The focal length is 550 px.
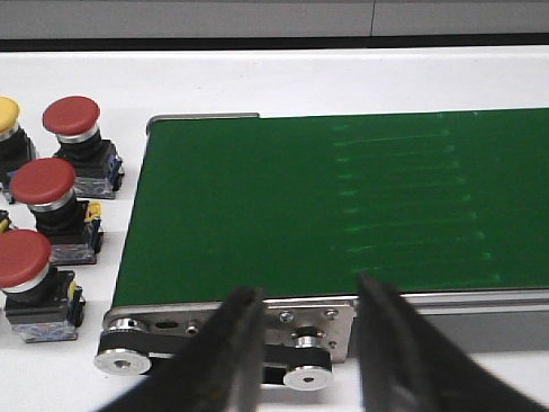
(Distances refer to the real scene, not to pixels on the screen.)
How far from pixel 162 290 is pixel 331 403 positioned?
120mm

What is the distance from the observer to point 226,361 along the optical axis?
89 millimetres

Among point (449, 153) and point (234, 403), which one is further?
point (449, 153)

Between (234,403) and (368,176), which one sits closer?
(234,403)

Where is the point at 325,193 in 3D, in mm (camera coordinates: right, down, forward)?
(32, -8, 344)

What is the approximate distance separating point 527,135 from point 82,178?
32.3cm

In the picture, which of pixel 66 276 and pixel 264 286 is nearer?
pixel 264 286

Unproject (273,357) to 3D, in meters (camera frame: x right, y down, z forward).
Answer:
(0.000, 0.080, 0.296)

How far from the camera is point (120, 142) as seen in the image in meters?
0.48

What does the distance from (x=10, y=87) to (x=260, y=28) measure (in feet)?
0.80

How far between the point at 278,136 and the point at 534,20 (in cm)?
34.0

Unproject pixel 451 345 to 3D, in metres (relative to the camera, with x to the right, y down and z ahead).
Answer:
(0.029, 0.023, 0.090)

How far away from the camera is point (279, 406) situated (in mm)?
329

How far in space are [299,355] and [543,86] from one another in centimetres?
37.9

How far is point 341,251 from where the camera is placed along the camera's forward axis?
12.36 inches

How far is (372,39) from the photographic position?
1.865ft

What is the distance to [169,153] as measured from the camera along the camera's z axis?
0.38 m

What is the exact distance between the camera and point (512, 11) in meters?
0.54

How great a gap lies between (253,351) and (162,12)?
505 mm

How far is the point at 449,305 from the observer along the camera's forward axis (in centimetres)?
29.9

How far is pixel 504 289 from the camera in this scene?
29.3cm

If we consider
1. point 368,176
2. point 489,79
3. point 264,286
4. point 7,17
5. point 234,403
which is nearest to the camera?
point 234,403

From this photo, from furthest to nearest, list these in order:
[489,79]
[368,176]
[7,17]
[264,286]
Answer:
[7,17], [489,79], [368,176], [264,286]
